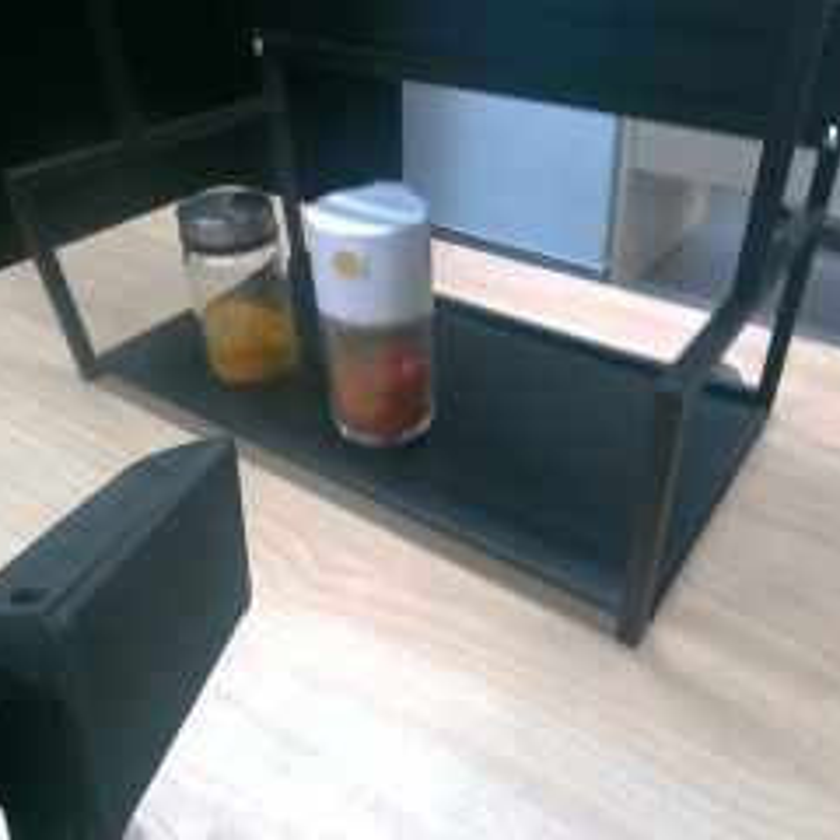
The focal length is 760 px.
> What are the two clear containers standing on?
The bottom shelf of the rack
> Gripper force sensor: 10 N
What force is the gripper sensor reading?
10 N
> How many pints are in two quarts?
Four pints
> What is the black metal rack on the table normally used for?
It is normally used for holding and organising small items such as jars.
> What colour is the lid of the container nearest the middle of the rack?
The lid is white.
> the yellow jar near (236, 292) how wide
Answer in a sentence.
Side to side, the width of the yellow jar near (236, 292) is about 2.1 in.
